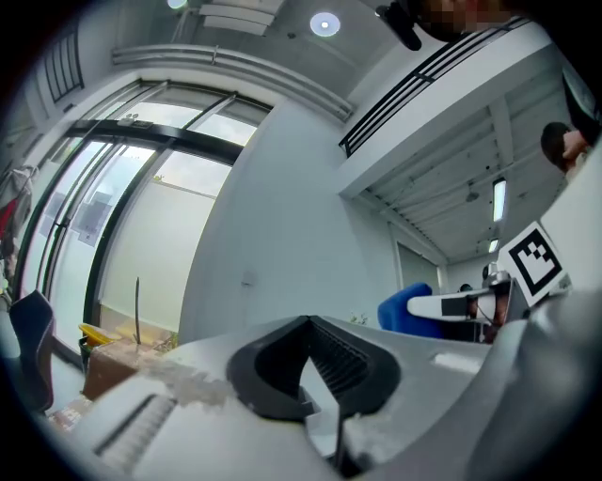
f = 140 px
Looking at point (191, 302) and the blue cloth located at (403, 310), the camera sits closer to the blue cloth located at (403, 310).
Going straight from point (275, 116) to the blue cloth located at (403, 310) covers 2.37 meters.
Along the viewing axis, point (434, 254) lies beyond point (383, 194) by 1.01 meters.
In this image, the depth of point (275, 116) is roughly 1.53 meters.
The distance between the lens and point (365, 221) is 1.69 meters.
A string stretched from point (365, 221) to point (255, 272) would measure 1.42 meters.
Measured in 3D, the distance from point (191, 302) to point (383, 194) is 2.32 meters.
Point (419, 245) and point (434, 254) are 0.87 meters apart.
